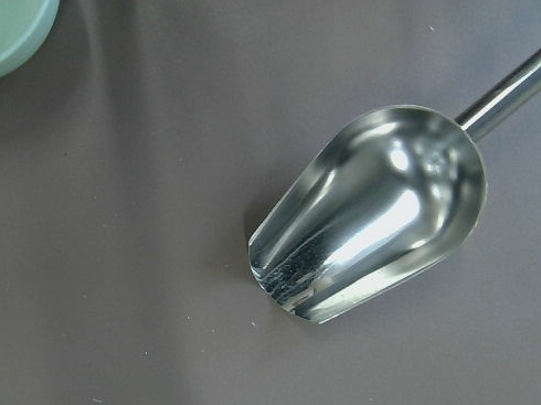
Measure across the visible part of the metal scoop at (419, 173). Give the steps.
Real size ≈ 9.1 cm
Edges: (382, 108), (460, 243)
Apparent size = √((460 − 382)² + (243 − 108)²) = 156 px
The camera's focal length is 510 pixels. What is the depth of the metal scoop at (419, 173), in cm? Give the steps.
Depth = focal length × real size ÷ apparent size = 510 × 9.1 ÷ 156 = 29.8 cm
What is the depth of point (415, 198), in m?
0.305
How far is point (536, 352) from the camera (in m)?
0.331
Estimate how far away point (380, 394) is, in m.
0.336
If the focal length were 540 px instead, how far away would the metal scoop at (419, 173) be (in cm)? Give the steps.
Depth = focal length × real size ÷ apparent size = 540 × 9.1 ÷ 156 = 31.5 cm
